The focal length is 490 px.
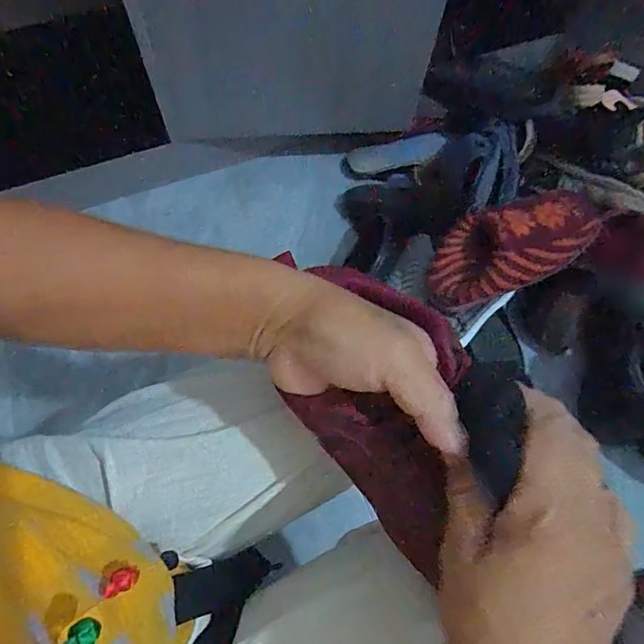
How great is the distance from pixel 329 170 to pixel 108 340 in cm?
70.0

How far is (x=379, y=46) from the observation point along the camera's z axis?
2.232ft

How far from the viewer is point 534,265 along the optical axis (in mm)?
627

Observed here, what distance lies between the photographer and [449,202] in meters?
0.848

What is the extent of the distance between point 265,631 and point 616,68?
0.893 metres

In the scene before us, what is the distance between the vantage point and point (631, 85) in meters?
0.762

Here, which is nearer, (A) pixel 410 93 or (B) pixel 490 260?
(B) pixel 490 260

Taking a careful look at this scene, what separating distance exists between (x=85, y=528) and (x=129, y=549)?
3.1 cm

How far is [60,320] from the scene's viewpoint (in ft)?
0.812

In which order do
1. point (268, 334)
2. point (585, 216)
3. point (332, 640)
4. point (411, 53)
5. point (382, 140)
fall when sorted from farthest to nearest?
point (382, 140) → point (411, 53) → point (585, 216) → point (332, 640) → point (268, 334)

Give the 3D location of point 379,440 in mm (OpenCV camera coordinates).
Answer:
(29, 59, 241)

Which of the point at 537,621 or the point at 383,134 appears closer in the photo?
the point at 537,621

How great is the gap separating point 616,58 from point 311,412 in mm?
814

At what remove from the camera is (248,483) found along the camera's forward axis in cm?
34.1

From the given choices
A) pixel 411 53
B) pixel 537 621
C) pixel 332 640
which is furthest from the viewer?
pixel 411 53

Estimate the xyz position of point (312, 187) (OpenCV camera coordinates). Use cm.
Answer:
(-1.7, -25.2, 91.0)

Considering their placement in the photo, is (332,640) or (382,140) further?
(382,140)

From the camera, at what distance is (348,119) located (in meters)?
0.807

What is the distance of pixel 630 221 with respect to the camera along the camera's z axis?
716 millimetres

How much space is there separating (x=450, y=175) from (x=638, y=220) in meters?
0.292

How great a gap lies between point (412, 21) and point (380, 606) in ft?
2.194

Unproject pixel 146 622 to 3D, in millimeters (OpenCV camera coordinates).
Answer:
(-98, 168, 272)

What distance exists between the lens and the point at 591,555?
189 mm
